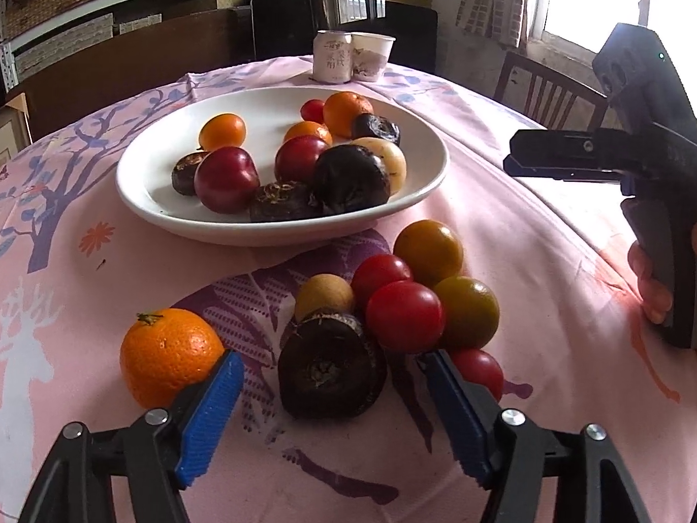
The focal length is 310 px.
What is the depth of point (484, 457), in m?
0.06
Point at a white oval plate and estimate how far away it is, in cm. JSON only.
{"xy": [269, 112], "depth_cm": 29.6}
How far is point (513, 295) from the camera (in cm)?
16.8
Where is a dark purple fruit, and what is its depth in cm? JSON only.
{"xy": [331, 371], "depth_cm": 11.1}
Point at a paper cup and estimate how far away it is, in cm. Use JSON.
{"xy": [371, 48], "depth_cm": 40.4}
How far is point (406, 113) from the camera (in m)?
0.26
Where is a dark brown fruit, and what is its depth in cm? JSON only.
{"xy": [185, 170], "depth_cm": 18.6}
